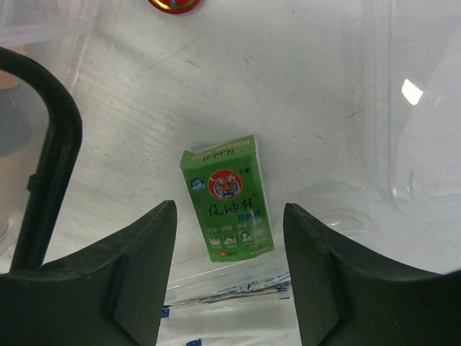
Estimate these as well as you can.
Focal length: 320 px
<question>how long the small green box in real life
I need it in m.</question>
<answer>roughly 0.058 m</answer>
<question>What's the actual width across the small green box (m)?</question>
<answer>roughly 0.033 m</answer>
